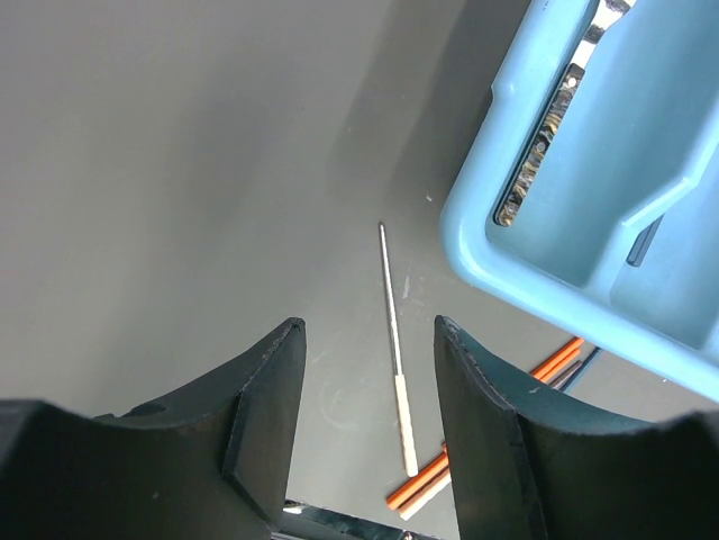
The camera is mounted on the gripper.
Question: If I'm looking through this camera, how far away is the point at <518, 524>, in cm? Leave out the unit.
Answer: 7.0

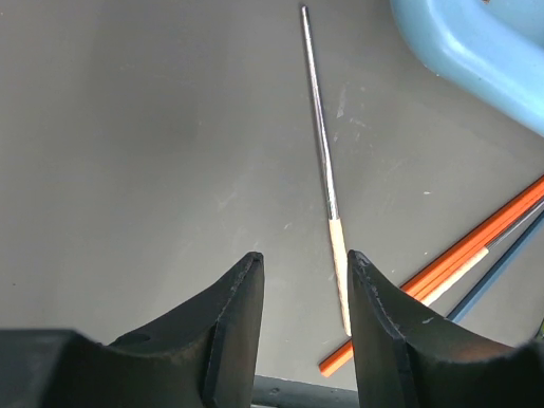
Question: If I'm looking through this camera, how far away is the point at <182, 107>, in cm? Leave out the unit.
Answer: 18.7

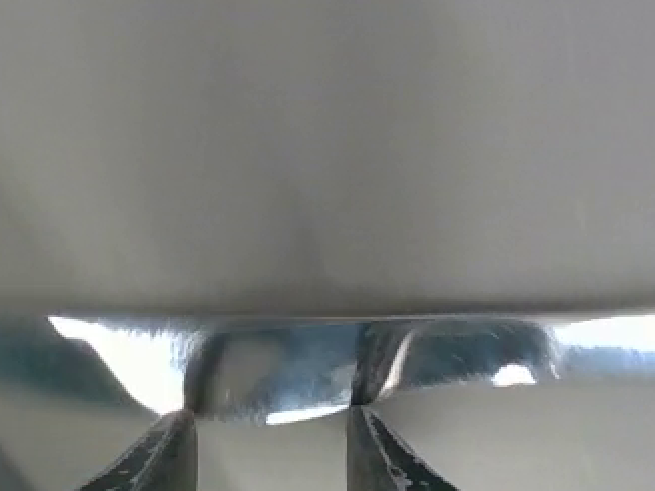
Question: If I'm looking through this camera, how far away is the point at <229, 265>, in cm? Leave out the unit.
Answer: 13.8

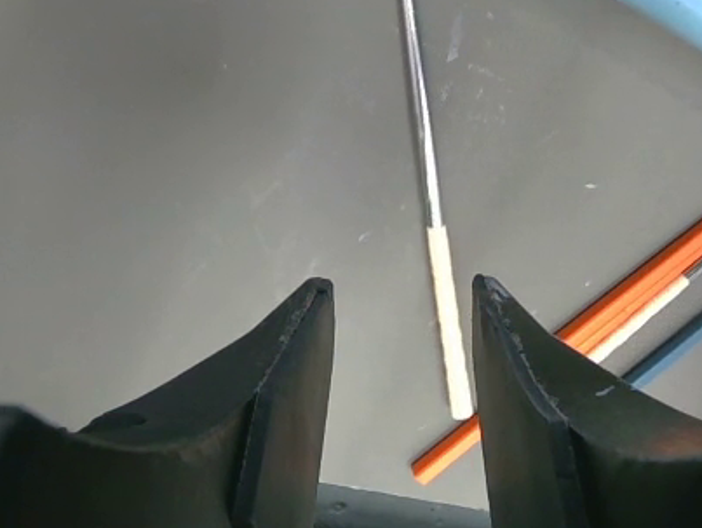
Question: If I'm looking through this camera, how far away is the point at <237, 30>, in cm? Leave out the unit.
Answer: 18.5

